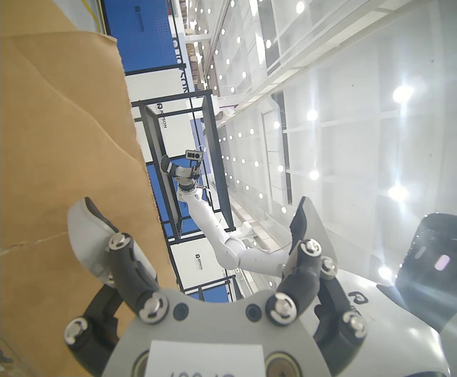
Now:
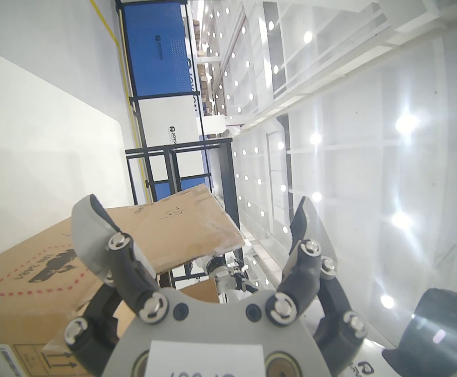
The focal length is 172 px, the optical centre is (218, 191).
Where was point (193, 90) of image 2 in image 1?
[180, 64]
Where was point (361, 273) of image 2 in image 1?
[360, 248]
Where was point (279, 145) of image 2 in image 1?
[274, 124]
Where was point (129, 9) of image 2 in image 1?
out of view
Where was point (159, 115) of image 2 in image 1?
[147, 94]
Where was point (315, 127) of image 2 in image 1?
[311, 103]
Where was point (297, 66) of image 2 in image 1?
[290, 38]
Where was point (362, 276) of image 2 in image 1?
[360, 250]
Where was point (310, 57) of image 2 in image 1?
[303, 28]
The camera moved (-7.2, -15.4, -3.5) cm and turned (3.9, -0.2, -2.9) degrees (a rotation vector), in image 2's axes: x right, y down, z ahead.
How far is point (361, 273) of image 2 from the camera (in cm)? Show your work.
Match in image 1: (360, 248)
Lens distortion: too large to triangulate
Estimated depth ~ 385.7 cm
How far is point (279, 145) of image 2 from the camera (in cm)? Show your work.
Match in image 1: (274, 124)
Lens distortion: small
With the camera's turn undone = (274, 124) rotated by (-3.9, 0.2, 2.9) degrees = (276, 140)
Disparity in y = 140 - 145 = -5 px, too small to triangulate
Estimated depth ~ 575.7 cm
